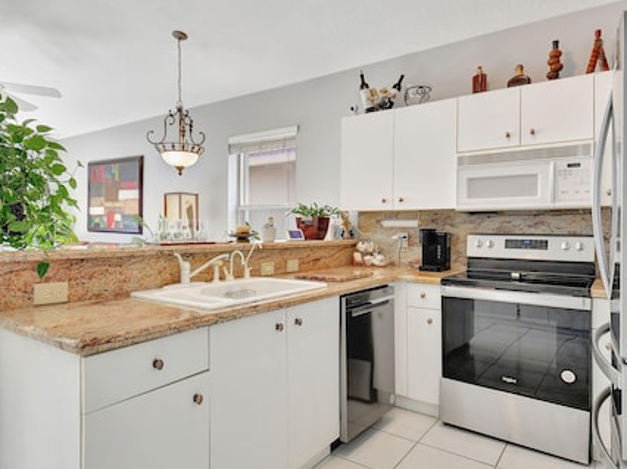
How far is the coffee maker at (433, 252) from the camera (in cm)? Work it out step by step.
Endpoints: (435, 228), (435, 271)
Actual size ≈ 30.8 cm
Size in the image = 271 − 228 = 43 px
Focal length ≈ 430 px
Distance = focal length × actual size / size in the image = 430 × 30.8 / 43 = 308.0 cm
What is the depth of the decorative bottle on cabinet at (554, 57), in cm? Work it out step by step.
Endpoints: (556, 39), (554, 79)
Actual size ≈ 25.8 cm
Size in the image = √((556 − 554)² + (79 − 39)²) = 40 px
Distance = focal length × actual size / size in the image = 430 × 25.8 / 40 = 277.4 cm
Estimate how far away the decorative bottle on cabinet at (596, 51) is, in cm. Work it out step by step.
Endpoints: (595, 29), (602, 71)
Actual size ≈ 25.2 cm
Size in the image = √((602 − 595)² + (71 − 29)²) = 43 px
Distance = focal length × actual size / size in the image = 430 × 25.2 / 43 = 252.0 cm
